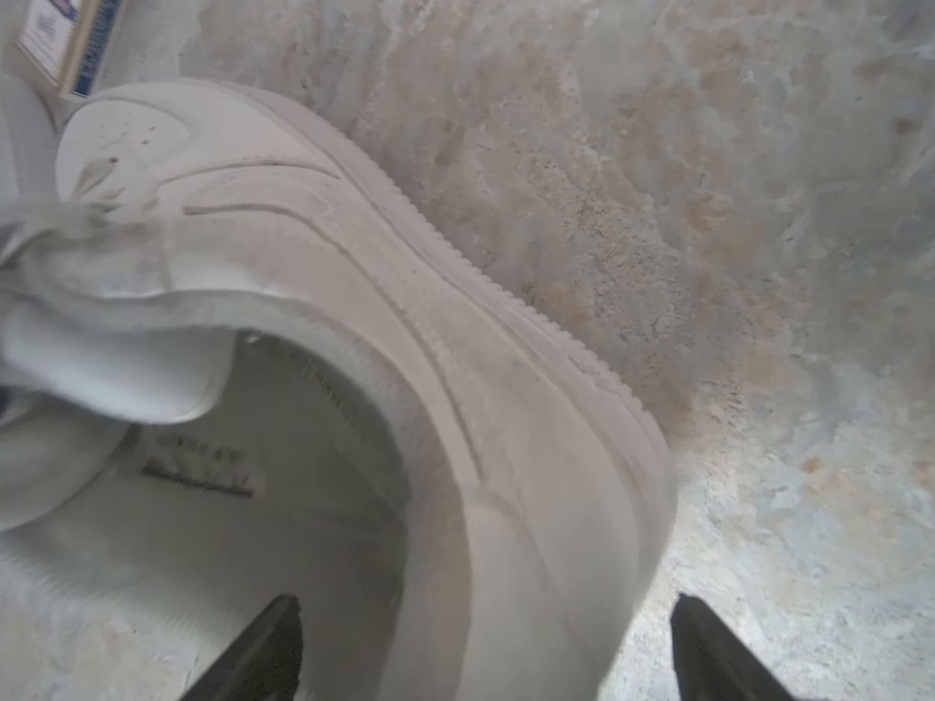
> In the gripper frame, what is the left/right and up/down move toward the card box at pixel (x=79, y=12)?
left by 9 in and up by 4 in
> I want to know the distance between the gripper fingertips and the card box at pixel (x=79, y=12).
around 14 in
